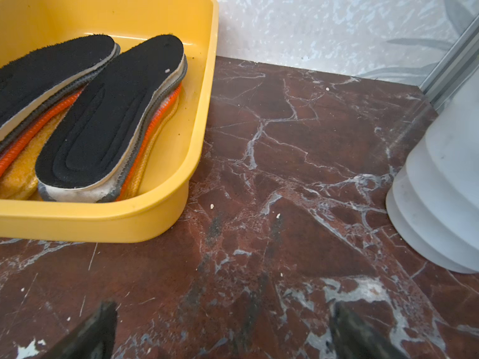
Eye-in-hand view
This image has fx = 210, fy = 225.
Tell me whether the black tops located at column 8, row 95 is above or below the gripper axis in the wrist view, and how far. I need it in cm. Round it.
Should be 7 centimetres up.
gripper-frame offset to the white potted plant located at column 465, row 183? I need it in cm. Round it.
Head 15 centimetres to the right, 3 centimetres up and 6 centimetres forward.
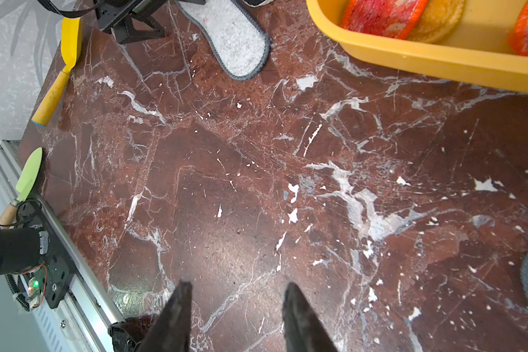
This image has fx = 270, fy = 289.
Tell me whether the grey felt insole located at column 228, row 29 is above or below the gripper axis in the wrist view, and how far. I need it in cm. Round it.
Should be 5 centimetres up.
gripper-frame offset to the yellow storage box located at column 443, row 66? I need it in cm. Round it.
Head 13 centimetres to the right, 5 centimetres up and 11 centimetres forward.
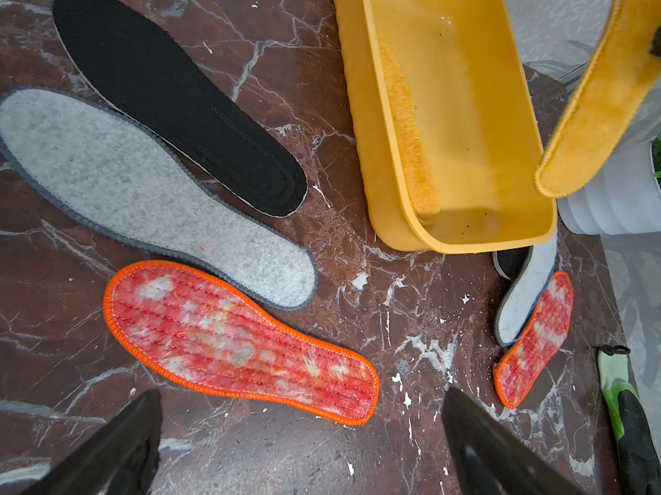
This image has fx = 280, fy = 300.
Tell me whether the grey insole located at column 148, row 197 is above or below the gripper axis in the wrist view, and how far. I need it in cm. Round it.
Should be 2 centimetres up.
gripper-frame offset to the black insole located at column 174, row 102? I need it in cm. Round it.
Head 11 centimetres to the left, 8 centimetres up and 19 centimetres forward.
